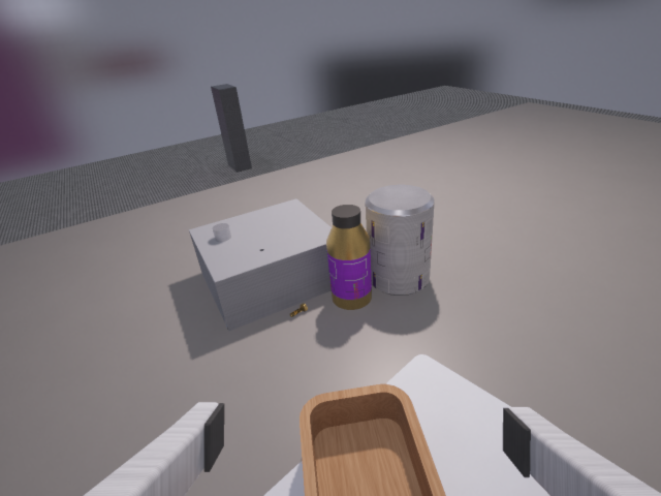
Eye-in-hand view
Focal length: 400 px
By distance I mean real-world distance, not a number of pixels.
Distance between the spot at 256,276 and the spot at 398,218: 15.9 cm
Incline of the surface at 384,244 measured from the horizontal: 90 degrees
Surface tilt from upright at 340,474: 90 degrees
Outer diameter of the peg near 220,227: 1.9 cm
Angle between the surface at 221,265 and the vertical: 90 degrees
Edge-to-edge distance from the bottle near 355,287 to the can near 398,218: 0.5 cm
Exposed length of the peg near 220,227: 1.5 cm
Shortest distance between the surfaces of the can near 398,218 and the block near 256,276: 2.6 cm
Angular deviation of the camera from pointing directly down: 59 degrees
